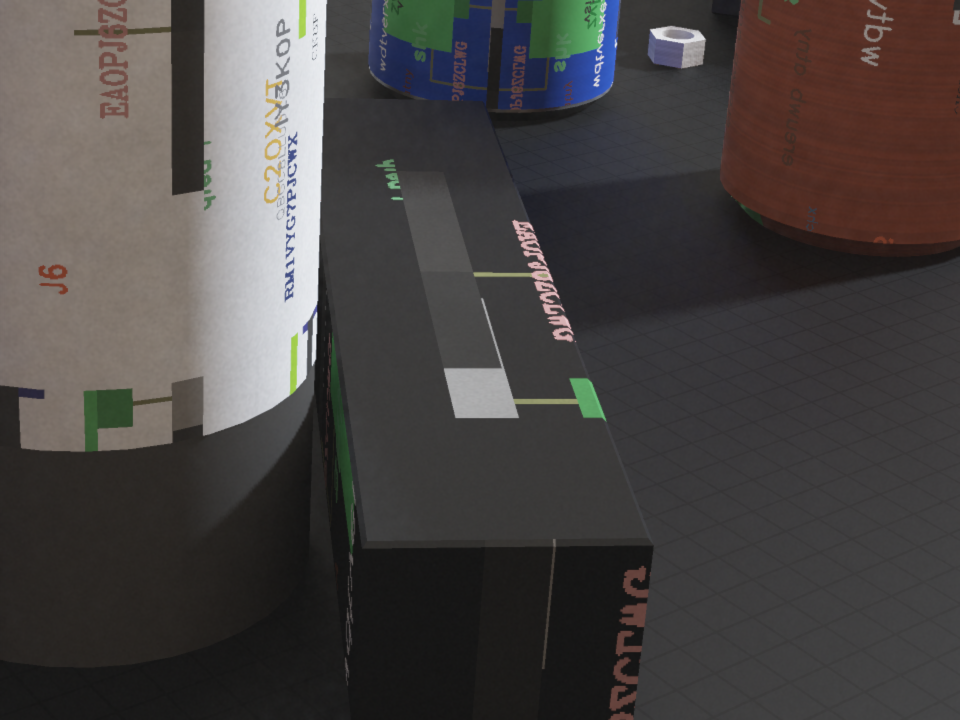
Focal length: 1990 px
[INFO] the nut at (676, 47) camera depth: 629 millimeters.
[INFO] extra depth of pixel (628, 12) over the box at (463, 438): 362 millimeters.
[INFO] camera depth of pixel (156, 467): 311 millimeters.
